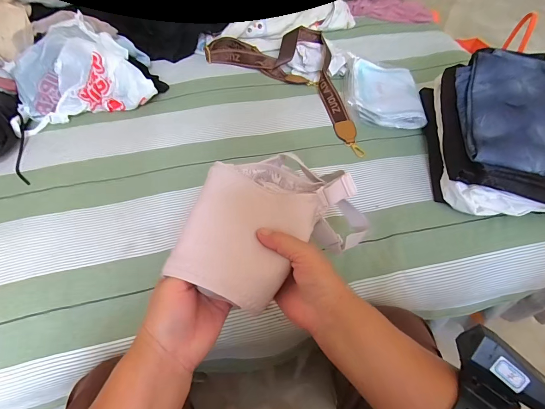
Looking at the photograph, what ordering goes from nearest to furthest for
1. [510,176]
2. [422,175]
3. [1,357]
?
[1,357], [510,176], [422,175]

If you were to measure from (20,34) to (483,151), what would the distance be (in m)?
0.921

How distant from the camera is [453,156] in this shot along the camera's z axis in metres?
0.517

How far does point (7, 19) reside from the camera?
67.2 centimetres

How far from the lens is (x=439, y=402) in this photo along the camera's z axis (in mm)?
238

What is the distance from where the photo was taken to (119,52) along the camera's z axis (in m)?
0.642

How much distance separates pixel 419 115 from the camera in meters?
0.630

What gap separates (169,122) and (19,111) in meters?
0.295

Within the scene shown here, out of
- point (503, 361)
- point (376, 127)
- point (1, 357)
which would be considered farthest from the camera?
point (376, 127)

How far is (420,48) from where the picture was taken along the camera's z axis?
0.799 metres

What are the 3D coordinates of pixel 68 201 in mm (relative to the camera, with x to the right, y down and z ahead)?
(-346, -4, 529)

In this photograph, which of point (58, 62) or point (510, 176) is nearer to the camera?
point (510, 176)

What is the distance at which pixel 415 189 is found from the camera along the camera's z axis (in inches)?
21.89

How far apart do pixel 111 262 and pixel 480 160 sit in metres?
0.561

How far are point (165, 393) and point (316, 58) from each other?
2.452ft

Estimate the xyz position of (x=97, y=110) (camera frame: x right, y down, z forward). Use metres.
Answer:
(-0.376, -0.201, 0.670)

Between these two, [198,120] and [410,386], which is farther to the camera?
[198,120]

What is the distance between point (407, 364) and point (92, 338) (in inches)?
15.21

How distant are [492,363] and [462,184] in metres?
0.329

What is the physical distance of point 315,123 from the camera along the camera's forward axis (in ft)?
2.197

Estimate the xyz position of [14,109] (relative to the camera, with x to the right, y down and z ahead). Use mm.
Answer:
(-503, -185, 608)

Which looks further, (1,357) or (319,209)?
(1,357)

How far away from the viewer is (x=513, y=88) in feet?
1.727
